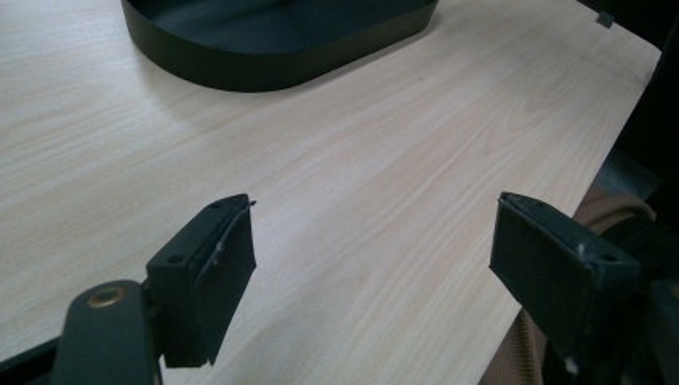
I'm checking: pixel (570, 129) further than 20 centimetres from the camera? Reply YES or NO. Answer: YES.
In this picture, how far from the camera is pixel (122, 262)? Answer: Around 15.0 centimetres.
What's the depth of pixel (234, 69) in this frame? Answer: The camera is 21.0 centimetres from pixel (234, 69).
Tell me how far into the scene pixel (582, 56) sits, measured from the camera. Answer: It's roughly 38.9 centimetres from the lens.
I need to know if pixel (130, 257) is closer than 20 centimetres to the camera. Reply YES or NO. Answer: YES.
